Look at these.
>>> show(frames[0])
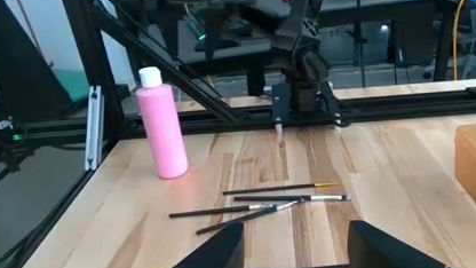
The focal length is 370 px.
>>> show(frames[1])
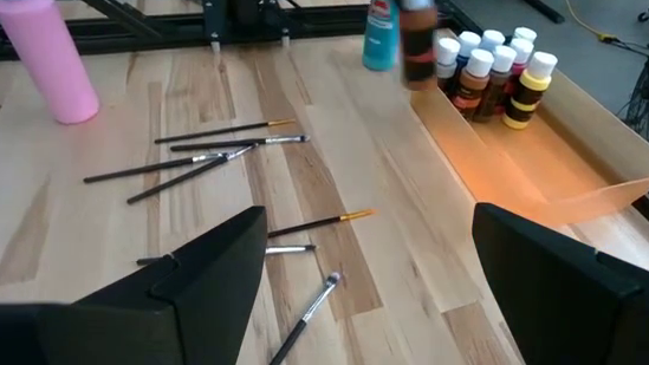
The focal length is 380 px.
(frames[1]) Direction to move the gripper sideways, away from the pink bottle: right.
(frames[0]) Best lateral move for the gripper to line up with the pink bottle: left.
